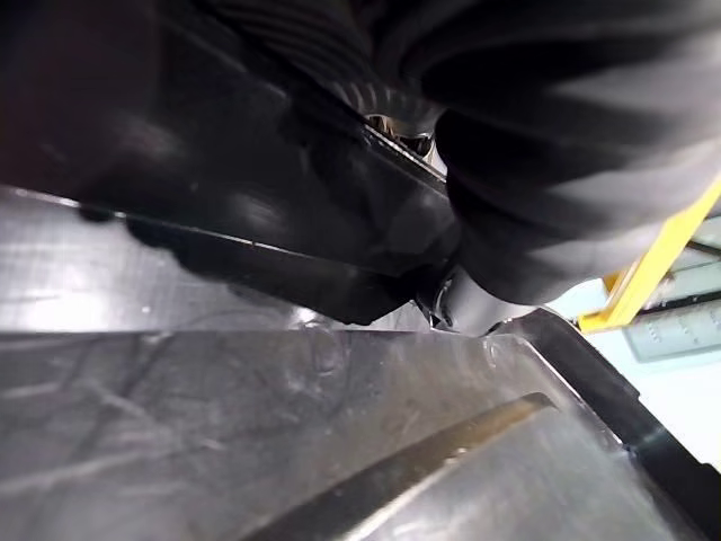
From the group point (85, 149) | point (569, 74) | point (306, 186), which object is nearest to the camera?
point (569, 74)

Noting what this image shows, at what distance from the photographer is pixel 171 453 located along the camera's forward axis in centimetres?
8.4

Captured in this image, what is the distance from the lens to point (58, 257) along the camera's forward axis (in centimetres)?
8.1

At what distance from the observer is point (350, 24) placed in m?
0.081

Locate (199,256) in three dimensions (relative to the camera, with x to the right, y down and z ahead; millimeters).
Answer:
(-50, -10, 105)

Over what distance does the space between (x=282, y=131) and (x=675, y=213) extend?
3.45 inches

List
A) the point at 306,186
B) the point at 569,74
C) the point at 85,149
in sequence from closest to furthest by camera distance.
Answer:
the point at 569,74 < the point at 85,149 < the point at 306,186

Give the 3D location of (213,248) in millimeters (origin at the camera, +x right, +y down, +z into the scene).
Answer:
(-48, -13, 109)

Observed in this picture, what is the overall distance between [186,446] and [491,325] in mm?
101

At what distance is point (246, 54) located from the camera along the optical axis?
0.075 metres

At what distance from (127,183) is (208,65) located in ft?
0.116

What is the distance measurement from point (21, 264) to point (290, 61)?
0.079 m

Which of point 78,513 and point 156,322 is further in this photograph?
point 156,322

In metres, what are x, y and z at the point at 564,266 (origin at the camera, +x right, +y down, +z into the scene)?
(0.047, -0.006, 0.085)

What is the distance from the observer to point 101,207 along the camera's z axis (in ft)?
0.292

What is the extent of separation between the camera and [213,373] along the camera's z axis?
99 millimetres

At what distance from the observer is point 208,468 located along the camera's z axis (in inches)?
3.44

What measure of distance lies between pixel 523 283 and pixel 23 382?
4.62 inches

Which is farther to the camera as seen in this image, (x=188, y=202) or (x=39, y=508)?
(x=188, y=202)

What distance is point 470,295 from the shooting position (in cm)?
12.1

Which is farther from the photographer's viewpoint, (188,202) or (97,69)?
(188,202)

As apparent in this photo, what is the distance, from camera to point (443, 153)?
0.269ft

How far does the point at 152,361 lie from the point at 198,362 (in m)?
0.011
